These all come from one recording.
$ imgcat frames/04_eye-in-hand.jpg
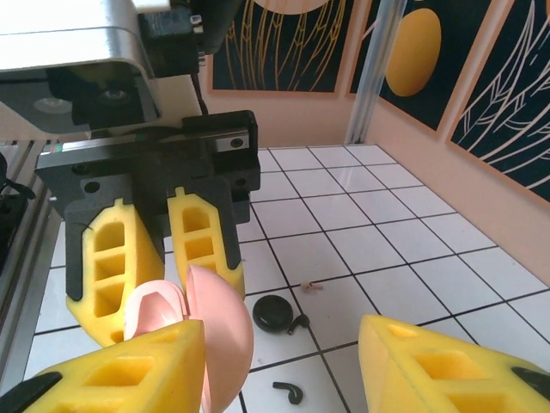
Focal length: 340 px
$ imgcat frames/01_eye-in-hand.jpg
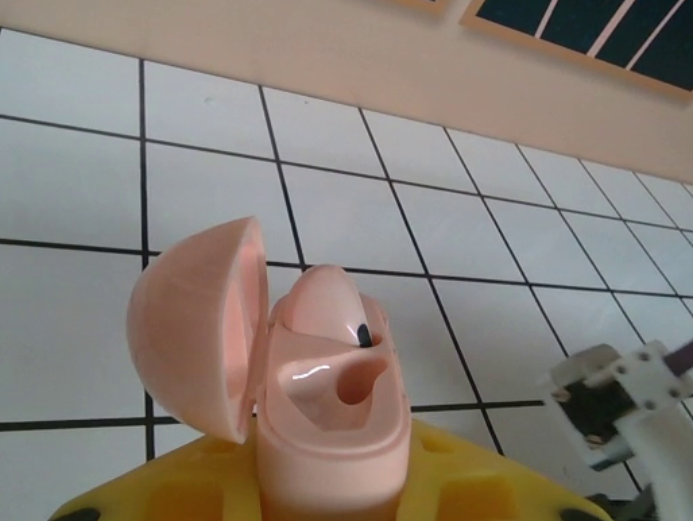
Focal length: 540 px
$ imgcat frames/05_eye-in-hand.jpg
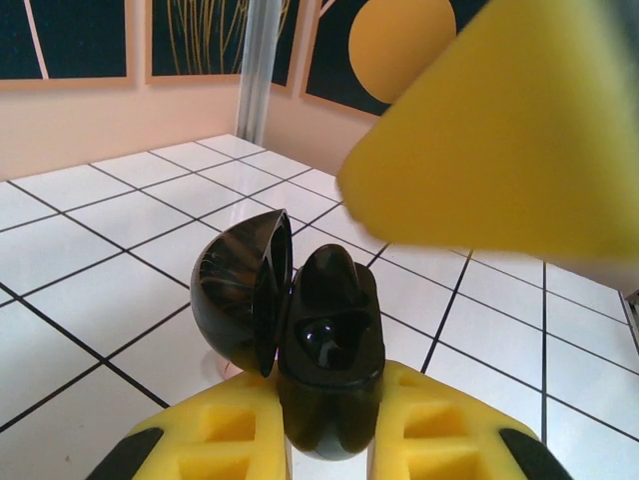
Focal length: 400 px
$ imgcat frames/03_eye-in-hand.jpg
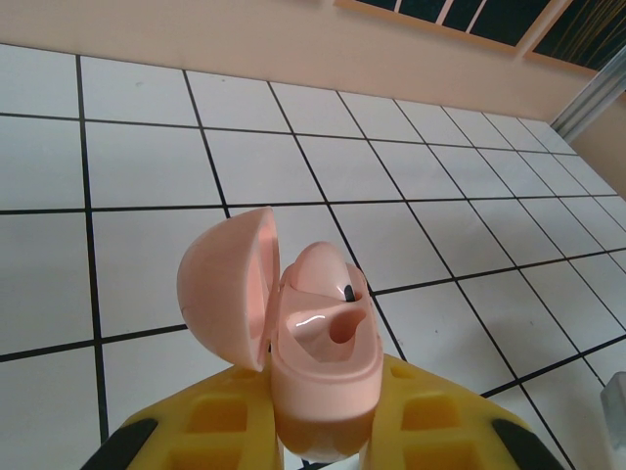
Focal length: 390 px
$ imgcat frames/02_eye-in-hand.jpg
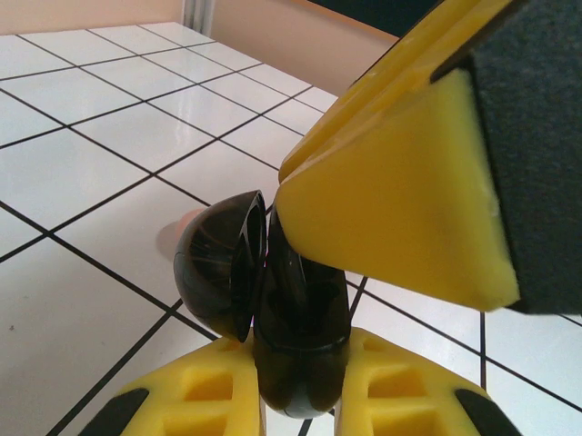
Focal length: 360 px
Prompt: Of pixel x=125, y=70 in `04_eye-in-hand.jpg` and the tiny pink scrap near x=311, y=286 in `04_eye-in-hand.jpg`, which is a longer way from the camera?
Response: the tiny pink scrap near x=311, y=286 in `04_eye-in-hand.jpg`

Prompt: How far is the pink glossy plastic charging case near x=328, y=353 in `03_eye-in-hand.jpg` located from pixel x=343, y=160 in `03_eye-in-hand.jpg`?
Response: They're about 14.5 in apart.

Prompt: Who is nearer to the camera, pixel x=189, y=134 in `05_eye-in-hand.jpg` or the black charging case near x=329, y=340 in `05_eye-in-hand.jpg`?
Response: Looks like the black charging case near x=329, y=340 in `05_eye-in-hand.jpg`.

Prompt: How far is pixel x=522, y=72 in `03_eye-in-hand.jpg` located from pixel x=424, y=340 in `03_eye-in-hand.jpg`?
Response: I'd say 21.1 in.

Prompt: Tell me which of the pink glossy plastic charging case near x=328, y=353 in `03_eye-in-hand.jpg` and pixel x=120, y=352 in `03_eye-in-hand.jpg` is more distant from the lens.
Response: Pixel x=120, y=352 in `03_eye-in-hand.jpg`, by depth.

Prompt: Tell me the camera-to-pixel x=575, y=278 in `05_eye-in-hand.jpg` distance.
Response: It's about 21.8 in away.

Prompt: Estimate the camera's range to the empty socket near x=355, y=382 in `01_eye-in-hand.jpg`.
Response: 3.2 in from the camera.

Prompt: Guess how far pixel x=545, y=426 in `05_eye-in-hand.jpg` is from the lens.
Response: It's roughly 12.3 in from the lens.

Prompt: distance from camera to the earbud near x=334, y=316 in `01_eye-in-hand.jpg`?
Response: I'd estimate 3.3 in.

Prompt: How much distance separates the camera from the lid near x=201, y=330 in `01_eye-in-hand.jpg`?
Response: It's roughly 2.4 in from the lens.

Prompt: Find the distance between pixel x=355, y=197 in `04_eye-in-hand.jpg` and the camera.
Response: About 26.3 in.

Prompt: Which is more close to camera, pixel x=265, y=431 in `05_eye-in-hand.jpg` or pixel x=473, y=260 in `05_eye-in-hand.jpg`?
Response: The nearer one is pixel x=265, y=431 in `05_eye-in-hand.jpg`.

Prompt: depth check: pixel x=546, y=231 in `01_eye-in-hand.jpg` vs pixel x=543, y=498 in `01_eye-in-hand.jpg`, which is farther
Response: Farther: pixel x=546, y=231 in `01_eye-in-hand.jpg`

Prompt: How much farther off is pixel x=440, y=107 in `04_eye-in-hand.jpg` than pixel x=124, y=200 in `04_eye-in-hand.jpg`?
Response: Depth difference is 21.5 in.

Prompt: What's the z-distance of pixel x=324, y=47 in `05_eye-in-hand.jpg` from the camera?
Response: About 27.3 in from the camera.

